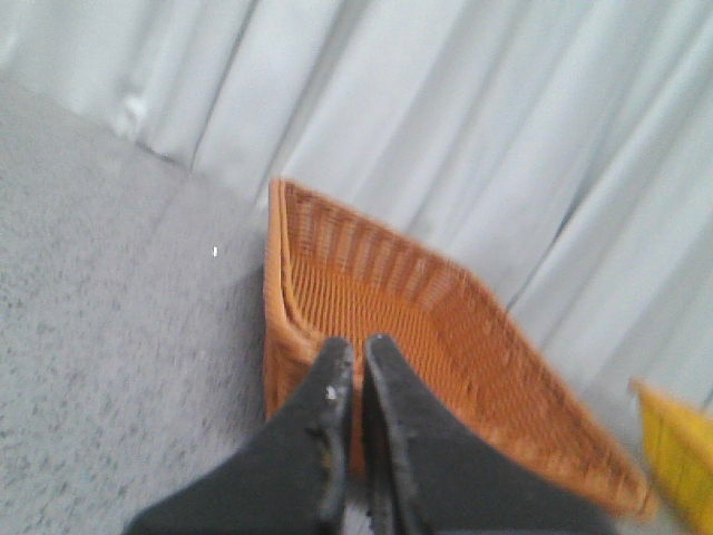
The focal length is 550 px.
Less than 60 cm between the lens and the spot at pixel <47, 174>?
yes
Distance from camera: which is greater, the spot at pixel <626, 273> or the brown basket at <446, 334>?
spot at pixel <626, 273>
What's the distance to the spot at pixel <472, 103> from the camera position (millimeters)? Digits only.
646
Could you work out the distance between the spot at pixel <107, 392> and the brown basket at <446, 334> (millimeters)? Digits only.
334
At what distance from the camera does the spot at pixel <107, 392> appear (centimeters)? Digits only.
25.6
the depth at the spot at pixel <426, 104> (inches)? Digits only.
24.9
